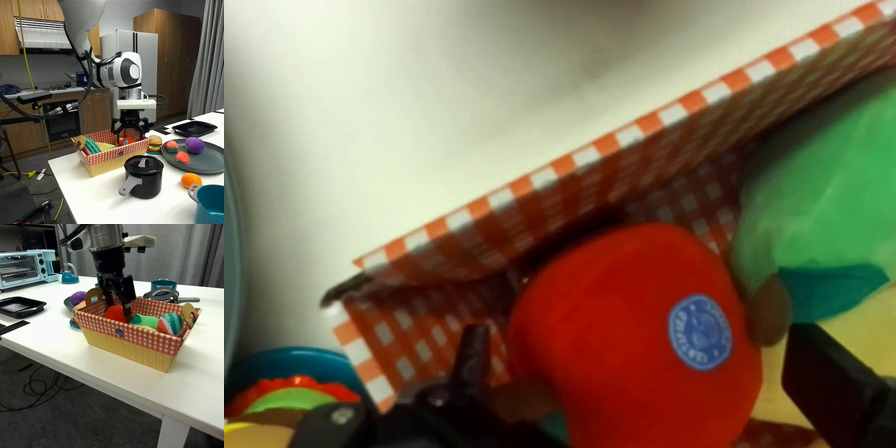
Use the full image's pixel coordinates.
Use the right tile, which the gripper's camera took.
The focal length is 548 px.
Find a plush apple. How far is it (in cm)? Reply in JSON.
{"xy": [616, 336], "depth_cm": 15.9}
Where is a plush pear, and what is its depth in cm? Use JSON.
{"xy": [855, 194], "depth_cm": 16.5}
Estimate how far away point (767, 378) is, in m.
0.192
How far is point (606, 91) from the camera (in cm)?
21.8
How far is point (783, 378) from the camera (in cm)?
16.0
